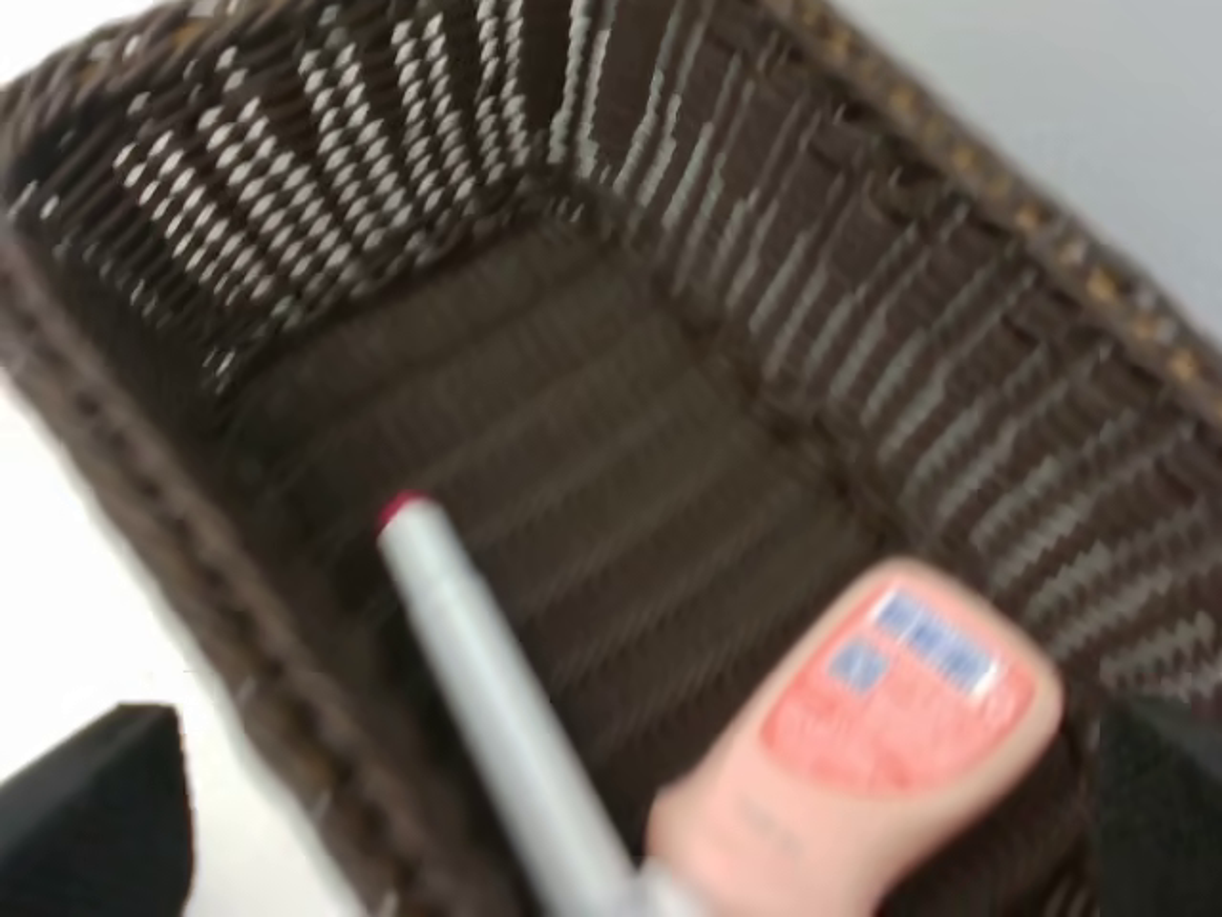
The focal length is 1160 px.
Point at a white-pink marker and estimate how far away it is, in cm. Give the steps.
Pixel: (487, 688)
Edge pixels: (458, 732), (542, 690)
Apparent span = sqrt((542 - 458)^2 + (732 - 690)^2) = 94 px
Physical span: about 2.0 cm
Depth = focal length * physical span / apparent span = 1160 * 2.0 / 94 = 24.7 cm
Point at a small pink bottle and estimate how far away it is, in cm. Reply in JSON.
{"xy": [879, 746], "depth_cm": 25.1}
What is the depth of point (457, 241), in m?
0.315
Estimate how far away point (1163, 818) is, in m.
0.110
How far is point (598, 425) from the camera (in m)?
0.305
